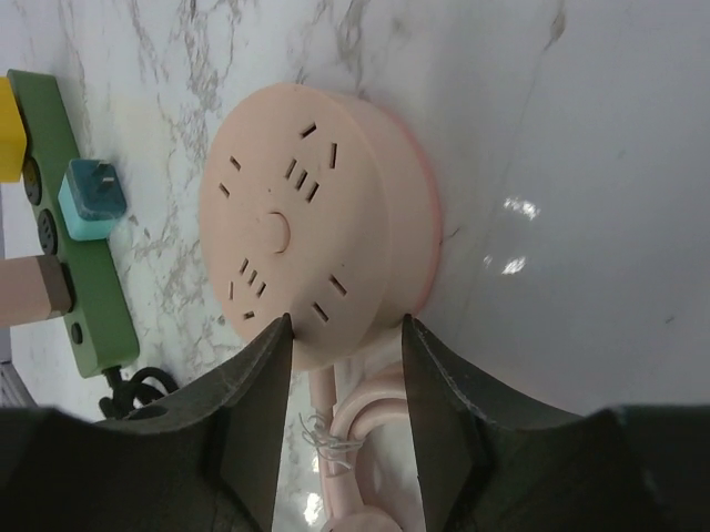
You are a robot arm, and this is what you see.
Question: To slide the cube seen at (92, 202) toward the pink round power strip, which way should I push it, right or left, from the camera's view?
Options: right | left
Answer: right

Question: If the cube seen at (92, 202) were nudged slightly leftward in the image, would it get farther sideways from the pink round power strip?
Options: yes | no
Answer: yes

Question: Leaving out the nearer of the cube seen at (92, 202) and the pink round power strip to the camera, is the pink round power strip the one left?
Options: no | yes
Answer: no

